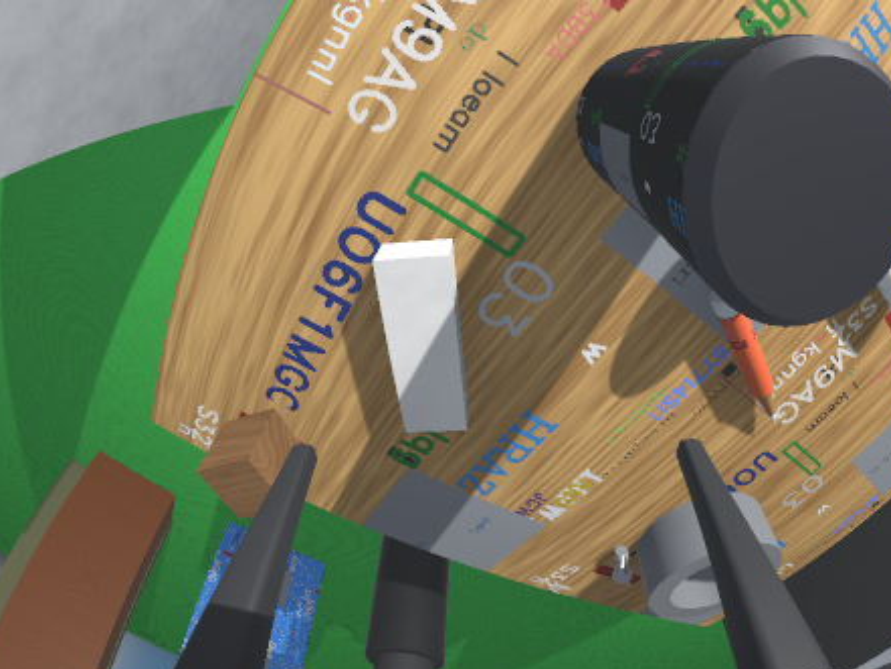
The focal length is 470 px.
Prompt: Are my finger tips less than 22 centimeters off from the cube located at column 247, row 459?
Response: yes

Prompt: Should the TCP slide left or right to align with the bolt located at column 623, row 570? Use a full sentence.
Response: The bolt located at column 623, row 570 is positioned to the gripper's right.

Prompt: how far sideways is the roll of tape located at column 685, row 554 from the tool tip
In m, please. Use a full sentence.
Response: The side-to-side move that centers the gripper on the roll of tape located at column 685, row 554 is 0.131 meters to the right.

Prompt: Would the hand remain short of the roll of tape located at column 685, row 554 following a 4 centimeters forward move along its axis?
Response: yes

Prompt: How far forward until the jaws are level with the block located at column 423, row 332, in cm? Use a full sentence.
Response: The block located at column 423, row 332 lies ahead of the gripper tips, along the gripper axis, by 8.5 centimeters.

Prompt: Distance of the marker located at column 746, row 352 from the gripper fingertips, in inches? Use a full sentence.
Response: The distance from the fingertips to the marker located at column 746, row 352 is 6.5 inches.

